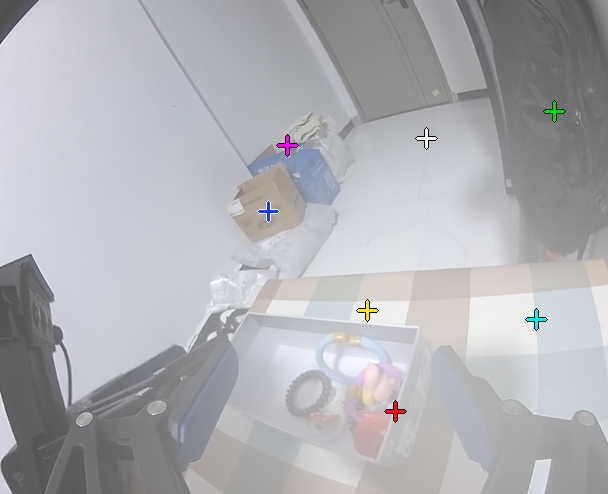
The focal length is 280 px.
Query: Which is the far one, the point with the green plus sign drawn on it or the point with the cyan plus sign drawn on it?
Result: the point with the green plus sign drawn on it
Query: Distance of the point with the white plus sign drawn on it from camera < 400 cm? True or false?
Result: true
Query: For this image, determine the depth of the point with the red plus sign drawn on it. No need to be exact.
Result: 14 cm
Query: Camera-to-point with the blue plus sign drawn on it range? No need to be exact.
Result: 115 cm
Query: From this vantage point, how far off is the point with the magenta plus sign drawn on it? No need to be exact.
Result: 142 cm
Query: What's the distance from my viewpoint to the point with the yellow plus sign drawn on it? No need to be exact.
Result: 29 cm
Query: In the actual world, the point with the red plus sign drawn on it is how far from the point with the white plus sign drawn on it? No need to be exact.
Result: 174 cm
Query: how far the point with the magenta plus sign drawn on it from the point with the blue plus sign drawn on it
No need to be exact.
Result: 47 cm
